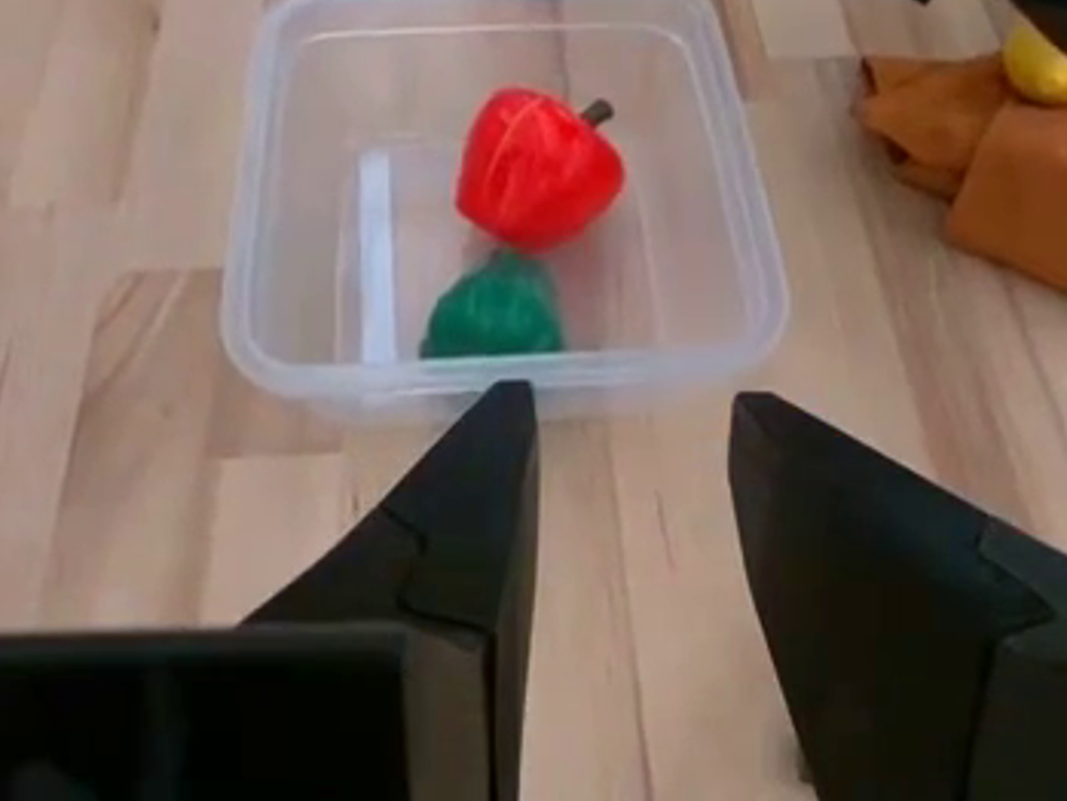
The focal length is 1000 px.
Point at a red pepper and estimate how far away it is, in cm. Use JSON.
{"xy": [539, 191], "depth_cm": 35.4}
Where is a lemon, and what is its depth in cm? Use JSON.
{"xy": [1056, 81], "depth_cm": 41.2}
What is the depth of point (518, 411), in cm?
10.0
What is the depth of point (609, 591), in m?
0.316
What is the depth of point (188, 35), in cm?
45.2
